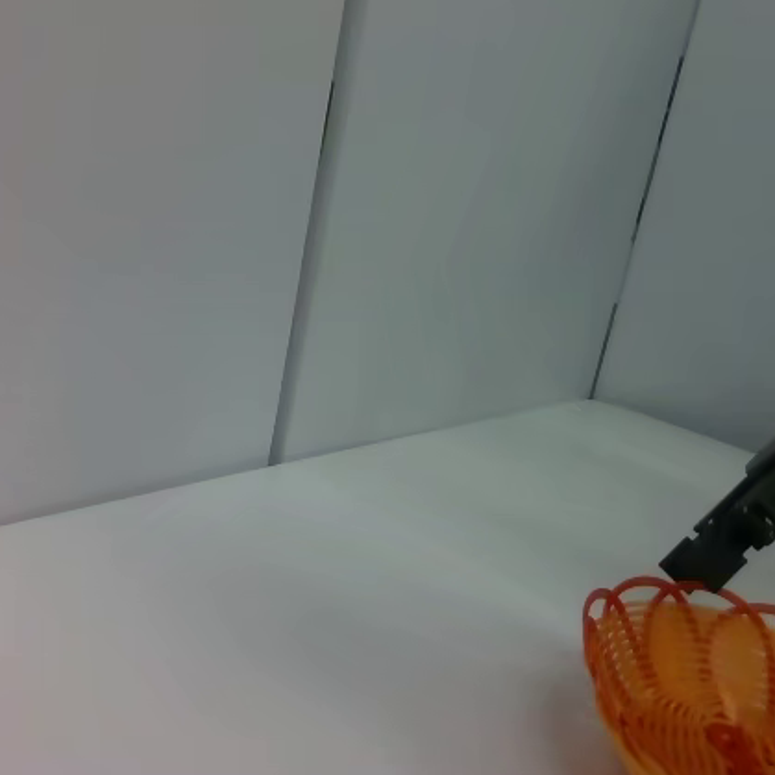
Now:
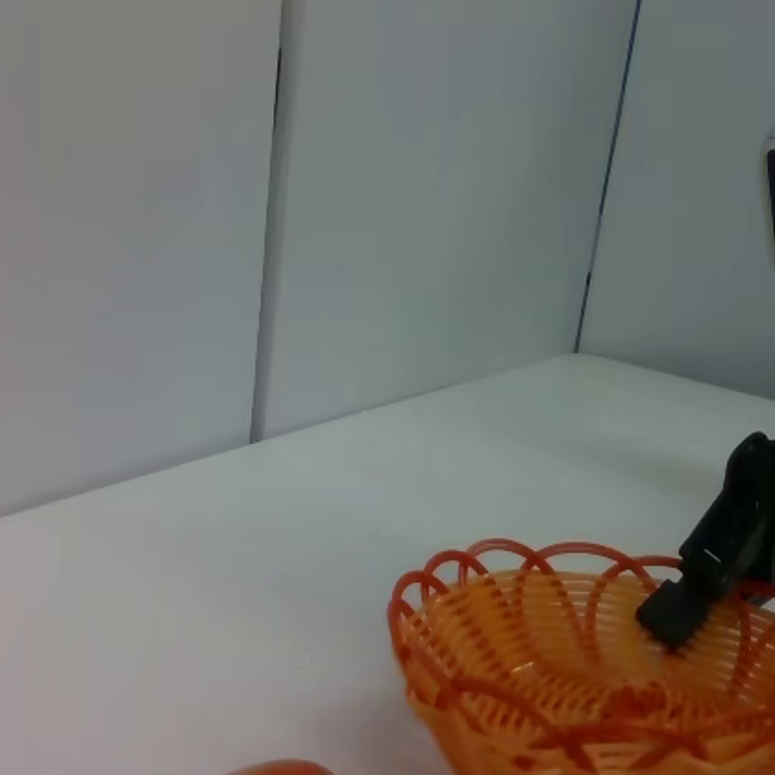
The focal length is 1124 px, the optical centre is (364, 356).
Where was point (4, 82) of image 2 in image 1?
[69, 96]
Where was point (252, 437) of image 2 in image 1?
[271, 459]
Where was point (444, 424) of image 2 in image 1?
[461, 460]
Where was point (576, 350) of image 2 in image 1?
[592, 396]
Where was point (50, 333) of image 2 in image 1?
[89, 343]
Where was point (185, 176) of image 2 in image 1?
[232, 198]
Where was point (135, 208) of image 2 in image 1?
[182, 226]
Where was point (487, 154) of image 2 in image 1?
[523, 196]
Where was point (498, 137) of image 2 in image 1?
[535, 181]
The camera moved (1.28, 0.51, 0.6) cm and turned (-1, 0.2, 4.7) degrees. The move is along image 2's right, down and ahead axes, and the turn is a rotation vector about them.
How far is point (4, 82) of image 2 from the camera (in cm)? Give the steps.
In image 1: (69, 96)
Lens distortion: small
Without the rotation = (69, 96) rotated by (1, -0.2, -4.7) degrees = (42, 100)
Shift in x = 42 − 4 = 38 px
Pixels from centre = 42 − 364 = -322 px
Depth = (focal length × move right − pixels from centre × move ahead) / shift = (1124 × 1.28 − (-322) × 0.6) / 38 = (1438.72 − (-193.2)) / 38 = 1631.92 / 38 = 42.9 cm
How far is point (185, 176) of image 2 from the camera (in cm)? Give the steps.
In image 1: (232, 198)
Lens distortion: small
Without the rotation = (232, 198) rotated by (1, -0.2, -4.7) degrees = (214, 189)
Shift in x = 214 − 185 = 29 px
Pixels from centre = 214 − 364 = -150 px
Depth = (focal length × move right − pixels from centre × move ahead) / shift = (1124 × 1.28 − (-150) × 0.6) / 29 = (1438.72 − (-90)) / 29 = 1528.72 / 29 = 52.7 cm
